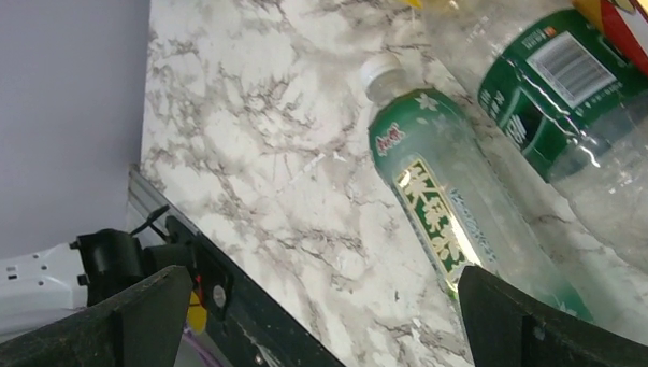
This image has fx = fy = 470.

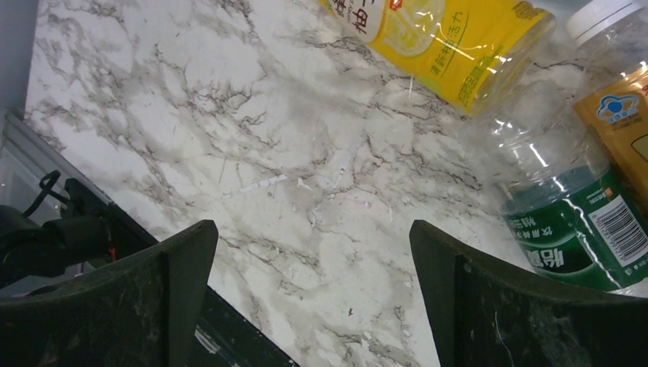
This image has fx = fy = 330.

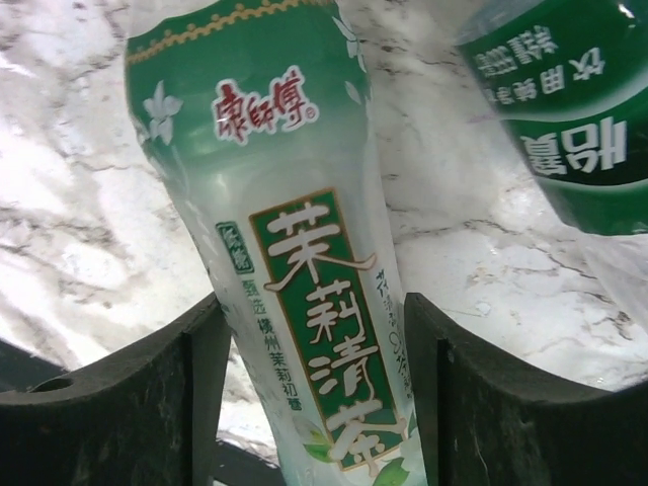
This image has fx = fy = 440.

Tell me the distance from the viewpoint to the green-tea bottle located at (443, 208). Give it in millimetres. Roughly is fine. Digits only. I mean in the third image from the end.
251
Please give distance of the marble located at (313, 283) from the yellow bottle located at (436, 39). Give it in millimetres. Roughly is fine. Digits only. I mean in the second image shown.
241
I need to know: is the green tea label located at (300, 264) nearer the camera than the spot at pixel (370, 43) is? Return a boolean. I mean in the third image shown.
true
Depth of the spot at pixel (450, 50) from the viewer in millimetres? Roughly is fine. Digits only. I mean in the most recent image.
134
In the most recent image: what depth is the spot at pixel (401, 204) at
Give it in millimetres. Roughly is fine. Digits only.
163
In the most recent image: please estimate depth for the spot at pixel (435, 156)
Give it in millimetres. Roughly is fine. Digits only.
151
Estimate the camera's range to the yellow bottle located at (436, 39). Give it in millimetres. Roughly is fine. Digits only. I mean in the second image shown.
187
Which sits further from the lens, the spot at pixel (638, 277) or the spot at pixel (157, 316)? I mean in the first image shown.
spot at pixel (638, 277)
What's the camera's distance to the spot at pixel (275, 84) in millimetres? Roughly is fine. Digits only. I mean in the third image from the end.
481
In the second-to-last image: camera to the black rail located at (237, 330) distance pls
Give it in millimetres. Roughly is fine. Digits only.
383
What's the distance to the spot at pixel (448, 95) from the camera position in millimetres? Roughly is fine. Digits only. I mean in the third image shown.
140
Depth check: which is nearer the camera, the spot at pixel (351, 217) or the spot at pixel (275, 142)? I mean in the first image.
spot at pixel (351, 217)
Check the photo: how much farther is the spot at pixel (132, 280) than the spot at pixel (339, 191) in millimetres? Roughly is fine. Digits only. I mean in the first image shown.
135
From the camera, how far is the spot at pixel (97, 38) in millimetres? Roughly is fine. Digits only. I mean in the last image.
160
